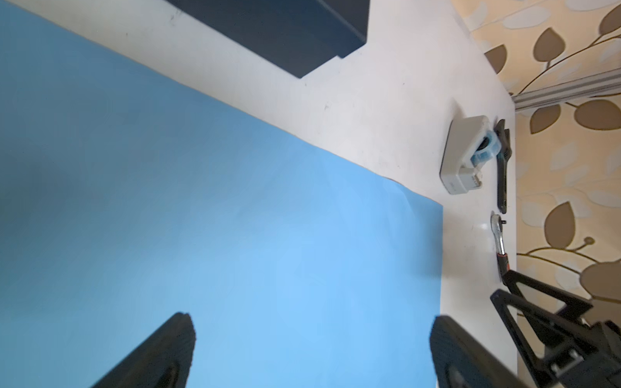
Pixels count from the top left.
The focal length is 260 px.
In this image, which is closer: the spot at pixel x=216, y=368 or the spot at pixel x=542, y=65?
Answer: The spot at pixel x=216, y=368 is closer to the camera.
Find the real distance, not the image one, between the spot at pixel x=216, y=368 and the spot at pixel x=594, y=239.
Answer: They're about 828 millimetres apart.
Check whether the distance from the camera to the spot at pixel x=400, y=1 is below 520 millimetres.
Answer: yes
